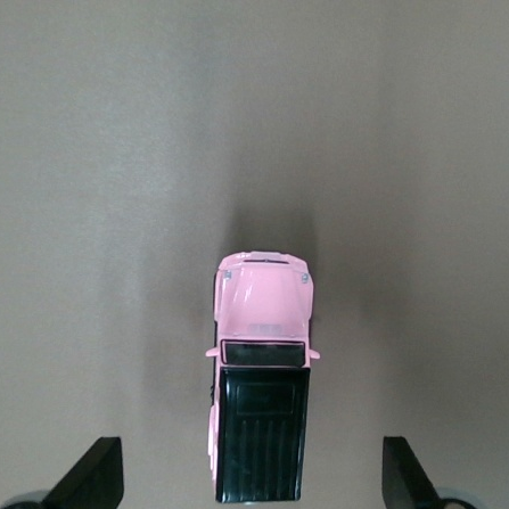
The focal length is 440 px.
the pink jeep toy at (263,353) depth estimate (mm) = 214
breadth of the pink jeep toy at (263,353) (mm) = 45
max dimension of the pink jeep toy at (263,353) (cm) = 12.3
